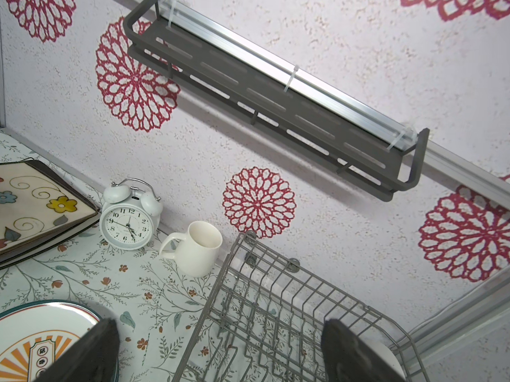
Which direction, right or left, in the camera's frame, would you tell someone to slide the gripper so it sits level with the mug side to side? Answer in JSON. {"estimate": "left"}
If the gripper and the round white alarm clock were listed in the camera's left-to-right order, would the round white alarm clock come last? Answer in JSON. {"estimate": "no"}
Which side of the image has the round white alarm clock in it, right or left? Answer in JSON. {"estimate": "left"}
